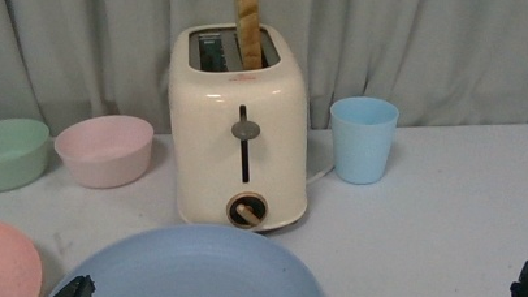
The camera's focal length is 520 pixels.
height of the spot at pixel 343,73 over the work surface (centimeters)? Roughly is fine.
9 cm.

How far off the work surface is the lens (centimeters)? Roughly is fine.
33 cm.

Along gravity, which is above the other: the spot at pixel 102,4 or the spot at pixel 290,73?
The spot at pixel 102,4.

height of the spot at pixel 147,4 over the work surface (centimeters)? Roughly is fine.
19 cm.

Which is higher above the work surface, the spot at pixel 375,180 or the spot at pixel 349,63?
The spot at pixel 349,63.

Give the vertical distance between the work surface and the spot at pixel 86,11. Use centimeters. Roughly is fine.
18 cm.

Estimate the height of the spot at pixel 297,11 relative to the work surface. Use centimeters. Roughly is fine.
18 cm.

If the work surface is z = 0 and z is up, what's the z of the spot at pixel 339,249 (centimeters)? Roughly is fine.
0 cm.

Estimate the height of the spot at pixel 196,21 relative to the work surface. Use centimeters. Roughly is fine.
17 cm.

